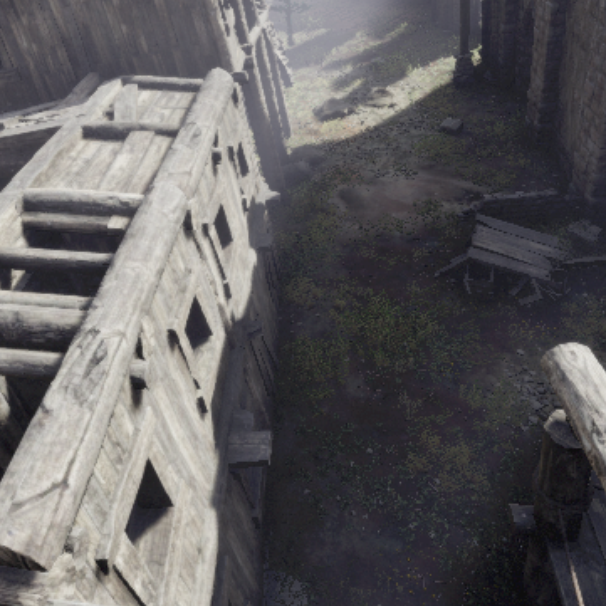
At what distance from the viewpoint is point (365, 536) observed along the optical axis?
30.0 feet

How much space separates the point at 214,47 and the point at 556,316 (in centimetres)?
959

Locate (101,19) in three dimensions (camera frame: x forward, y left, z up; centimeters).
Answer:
(1086, 453, 638)

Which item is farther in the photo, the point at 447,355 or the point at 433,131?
the point at 433,131

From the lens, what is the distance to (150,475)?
5.33m

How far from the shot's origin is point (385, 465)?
9905 mm

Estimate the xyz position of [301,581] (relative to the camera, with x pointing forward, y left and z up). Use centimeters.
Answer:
(880, 8, -401)

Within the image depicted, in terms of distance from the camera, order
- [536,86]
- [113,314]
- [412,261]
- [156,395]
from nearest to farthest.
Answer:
[113,314] → [156,395] → [412,261] → [536,86]

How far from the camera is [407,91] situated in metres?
21.9

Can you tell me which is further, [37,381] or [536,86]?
[536,86]

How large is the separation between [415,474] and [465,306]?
14.5 feet

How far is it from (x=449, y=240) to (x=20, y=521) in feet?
41.6

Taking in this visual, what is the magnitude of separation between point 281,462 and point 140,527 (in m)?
4.69

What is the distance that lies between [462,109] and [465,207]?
6.76m

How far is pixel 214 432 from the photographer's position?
722 centimetres

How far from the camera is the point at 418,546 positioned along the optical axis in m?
8.96

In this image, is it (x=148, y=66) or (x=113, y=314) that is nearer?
(x=113, y=314)

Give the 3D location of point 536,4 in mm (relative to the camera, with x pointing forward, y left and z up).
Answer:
(16789, -7534, 9690)

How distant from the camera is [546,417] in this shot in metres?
10.3

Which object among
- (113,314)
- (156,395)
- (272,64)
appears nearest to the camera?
(113,314)

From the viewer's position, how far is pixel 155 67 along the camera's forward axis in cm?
1160

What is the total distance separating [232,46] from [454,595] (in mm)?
11477

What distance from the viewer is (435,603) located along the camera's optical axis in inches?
332
